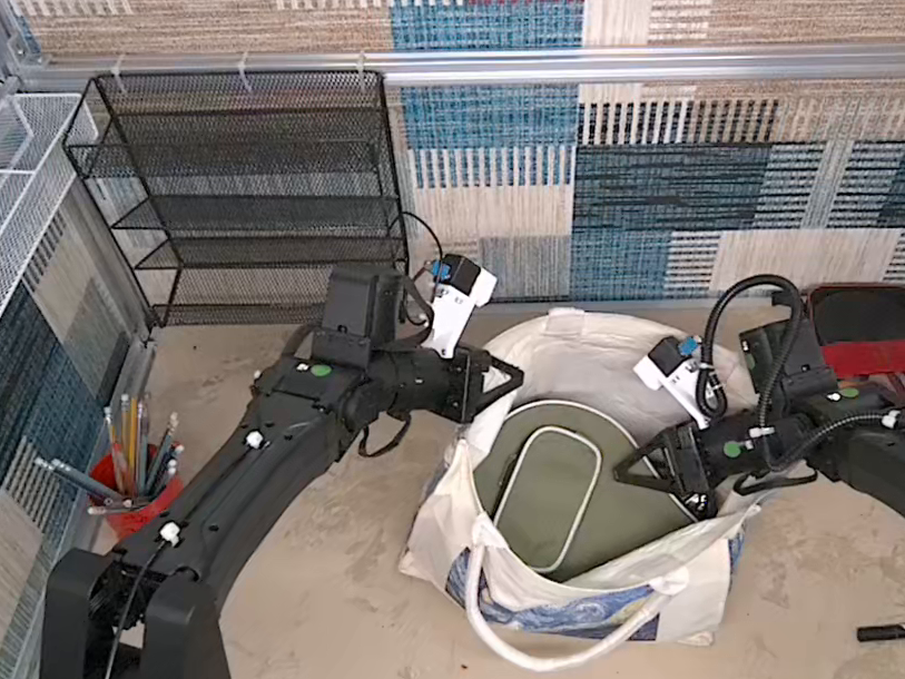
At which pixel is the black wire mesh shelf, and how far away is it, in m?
(275, 184), 1.117 m
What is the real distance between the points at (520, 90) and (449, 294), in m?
0.373
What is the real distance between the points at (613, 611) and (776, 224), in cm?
63.6
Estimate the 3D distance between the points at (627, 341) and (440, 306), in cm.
20.9
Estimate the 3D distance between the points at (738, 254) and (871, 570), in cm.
48.0
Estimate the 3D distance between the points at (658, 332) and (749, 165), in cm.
38.9
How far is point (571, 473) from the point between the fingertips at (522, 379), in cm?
10.6
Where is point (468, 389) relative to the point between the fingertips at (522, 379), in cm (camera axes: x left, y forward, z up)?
4.9, -9.5, -1.0
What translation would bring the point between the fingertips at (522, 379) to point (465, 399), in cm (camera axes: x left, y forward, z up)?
5.1, -9.5, -1.9
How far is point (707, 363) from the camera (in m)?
0.798
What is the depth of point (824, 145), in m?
1.078
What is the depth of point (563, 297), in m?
1.264
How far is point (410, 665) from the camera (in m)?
0.903
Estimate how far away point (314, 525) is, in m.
1.009
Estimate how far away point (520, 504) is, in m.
0.830
